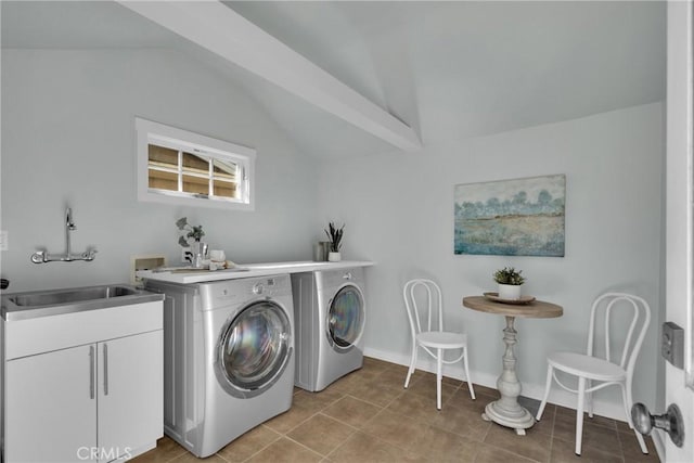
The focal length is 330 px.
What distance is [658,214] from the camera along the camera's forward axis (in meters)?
2.23

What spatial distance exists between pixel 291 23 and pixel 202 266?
1.72 m

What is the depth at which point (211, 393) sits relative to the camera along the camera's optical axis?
75.5 inches

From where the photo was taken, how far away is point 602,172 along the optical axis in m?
2.40

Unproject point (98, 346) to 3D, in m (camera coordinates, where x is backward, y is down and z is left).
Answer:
(-1.67, 0.58, 1.25)

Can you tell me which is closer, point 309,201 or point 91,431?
point 91,431

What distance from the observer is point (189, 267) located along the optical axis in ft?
8.16

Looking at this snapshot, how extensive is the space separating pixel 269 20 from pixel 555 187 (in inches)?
93.0

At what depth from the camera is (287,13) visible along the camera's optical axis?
2.02 metres

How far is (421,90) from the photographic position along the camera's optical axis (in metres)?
2.64

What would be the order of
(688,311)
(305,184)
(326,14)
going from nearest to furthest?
(688,311) < (326,14) < (305,184)

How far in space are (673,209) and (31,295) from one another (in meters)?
2.76

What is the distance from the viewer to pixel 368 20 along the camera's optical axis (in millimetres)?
2082

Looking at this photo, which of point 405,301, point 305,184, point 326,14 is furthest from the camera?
point 305,184

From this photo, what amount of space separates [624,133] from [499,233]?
1073mm

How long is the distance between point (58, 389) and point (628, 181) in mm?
3584

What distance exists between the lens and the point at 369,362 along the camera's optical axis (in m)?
3.44

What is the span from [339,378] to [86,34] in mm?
3110

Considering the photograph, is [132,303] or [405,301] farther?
[405,301]

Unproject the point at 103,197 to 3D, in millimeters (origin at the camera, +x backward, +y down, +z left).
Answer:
(-2238, -227, 1644)

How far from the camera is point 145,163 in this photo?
96.6 inches

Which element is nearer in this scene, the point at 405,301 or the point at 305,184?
the point at 405,301

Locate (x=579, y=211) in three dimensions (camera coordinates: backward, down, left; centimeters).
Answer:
(-248, -15, -174)
